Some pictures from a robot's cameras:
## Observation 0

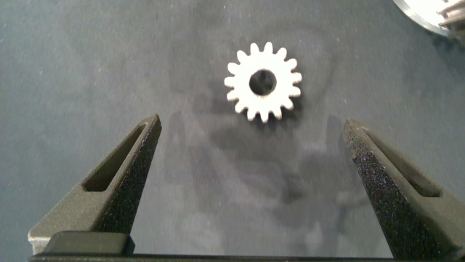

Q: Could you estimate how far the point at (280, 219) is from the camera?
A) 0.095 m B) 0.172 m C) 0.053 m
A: B)
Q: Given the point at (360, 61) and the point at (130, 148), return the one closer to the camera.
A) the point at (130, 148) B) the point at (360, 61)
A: A)
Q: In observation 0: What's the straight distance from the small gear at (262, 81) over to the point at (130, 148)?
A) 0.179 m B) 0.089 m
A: B)
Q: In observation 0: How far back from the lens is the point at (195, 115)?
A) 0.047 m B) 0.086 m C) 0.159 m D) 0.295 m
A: C)
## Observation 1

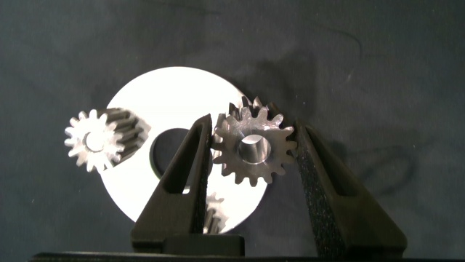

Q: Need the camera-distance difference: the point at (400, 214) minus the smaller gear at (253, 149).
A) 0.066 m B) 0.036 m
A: A)
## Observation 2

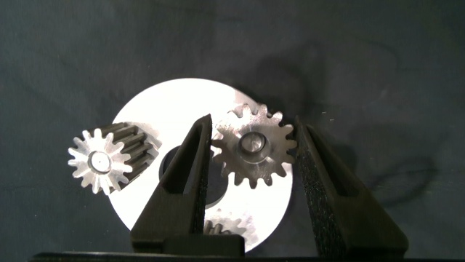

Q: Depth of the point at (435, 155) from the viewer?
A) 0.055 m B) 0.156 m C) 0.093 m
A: B)
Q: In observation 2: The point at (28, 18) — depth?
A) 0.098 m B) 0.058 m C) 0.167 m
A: C)
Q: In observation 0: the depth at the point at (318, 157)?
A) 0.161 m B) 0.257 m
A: A)
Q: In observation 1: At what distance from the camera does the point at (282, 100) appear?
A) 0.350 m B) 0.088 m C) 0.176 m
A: C)
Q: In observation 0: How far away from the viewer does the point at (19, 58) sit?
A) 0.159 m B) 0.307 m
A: A)
